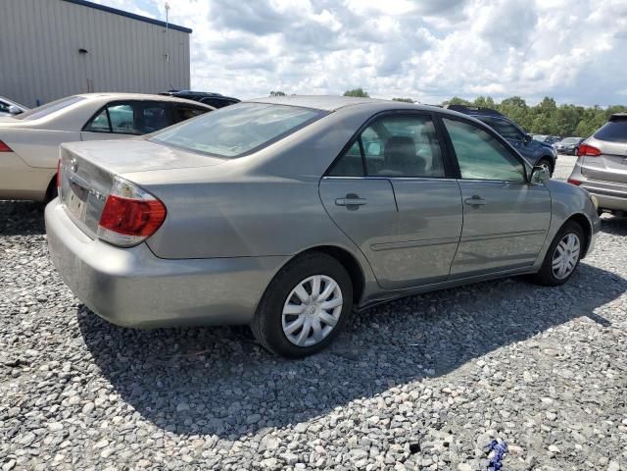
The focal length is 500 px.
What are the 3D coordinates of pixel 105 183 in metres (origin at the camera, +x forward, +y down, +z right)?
(2.61, -0.27, -1.09)

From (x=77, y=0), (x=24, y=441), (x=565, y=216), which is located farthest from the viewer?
(x=77, y=0)

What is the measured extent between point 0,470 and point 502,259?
11.7 ft

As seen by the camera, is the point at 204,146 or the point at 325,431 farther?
the point at 204,146

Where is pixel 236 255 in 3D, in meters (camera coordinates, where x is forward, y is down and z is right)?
(2.62, 0.11, -0.40)

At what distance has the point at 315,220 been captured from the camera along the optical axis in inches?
112

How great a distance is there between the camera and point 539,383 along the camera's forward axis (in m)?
3.04

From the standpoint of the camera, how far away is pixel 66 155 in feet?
10.6

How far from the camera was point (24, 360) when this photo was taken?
9.27 feet

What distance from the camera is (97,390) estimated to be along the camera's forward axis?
2615 millimetres

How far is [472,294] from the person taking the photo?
437cm

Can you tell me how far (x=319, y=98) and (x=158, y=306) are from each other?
1.97 metres

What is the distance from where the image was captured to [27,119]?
533 centimetres

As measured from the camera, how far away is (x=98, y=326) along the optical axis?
128 inches

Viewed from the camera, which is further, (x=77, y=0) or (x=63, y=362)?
(x=77, y=0)

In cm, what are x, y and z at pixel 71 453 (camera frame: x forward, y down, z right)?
(218, 95, -106)

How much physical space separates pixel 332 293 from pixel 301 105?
131 cm

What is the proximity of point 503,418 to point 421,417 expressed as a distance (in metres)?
0.45

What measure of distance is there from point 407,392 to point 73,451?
1.71 meters

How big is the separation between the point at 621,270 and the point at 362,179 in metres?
3.95

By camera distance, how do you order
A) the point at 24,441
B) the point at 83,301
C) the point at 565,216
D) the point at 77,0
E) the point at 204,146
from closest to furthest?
the point at 24,441
the point at 83,301
the point at 204,146
the point at 565,216
the point at 77,0

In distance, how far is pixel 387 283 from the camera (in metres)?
3.35

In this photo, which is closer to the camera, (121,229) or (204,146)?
(121,229)
